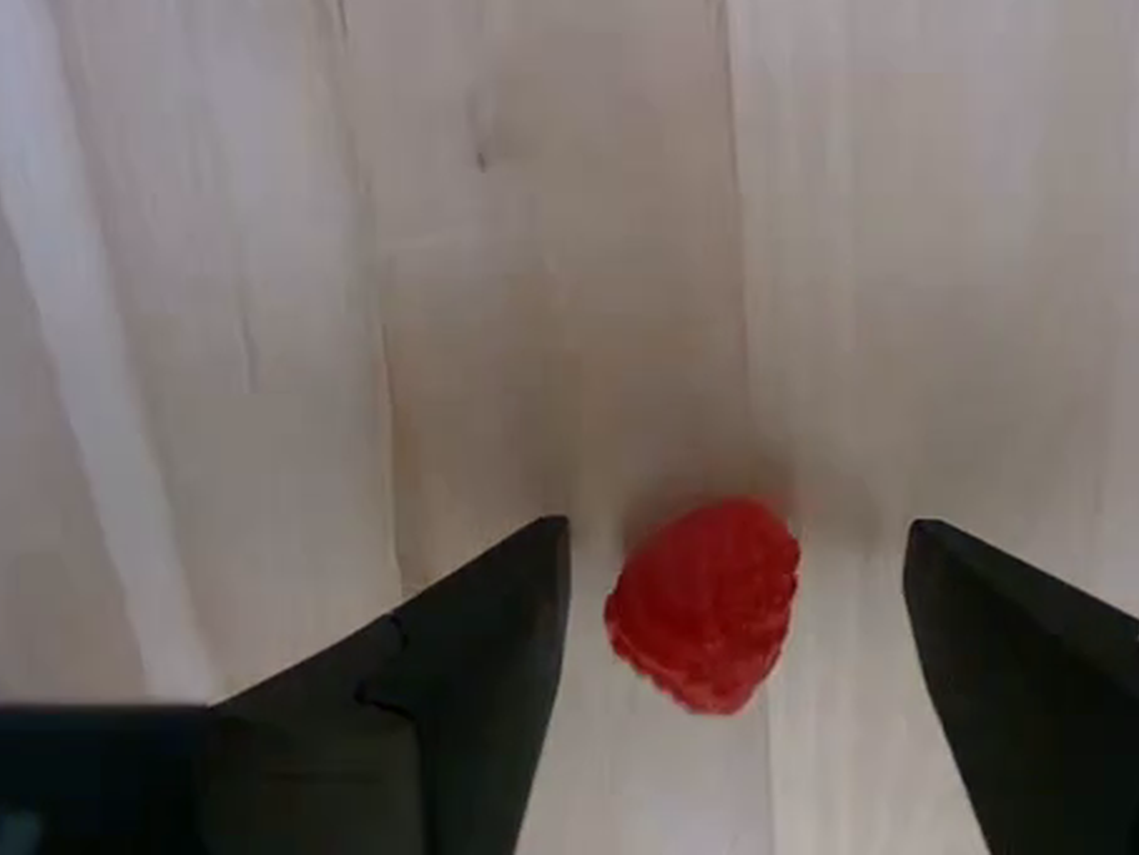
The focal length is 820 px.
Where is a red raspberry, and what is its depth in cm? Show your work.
Location: (698, 603)
Endpoints: (652, 678), (774, 515)
Apparent span = √((774 − 652)² + (678 − 515)²) = 204 px
Real span ≈ 2.4 cm
Depth = focal length × real span / apparent span = 820 × 2.4 / 204 = 9.6 cm
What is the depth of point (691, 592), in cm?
9.2
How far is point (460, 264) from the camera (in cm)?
9.3
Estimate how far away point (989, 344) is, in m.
0.10
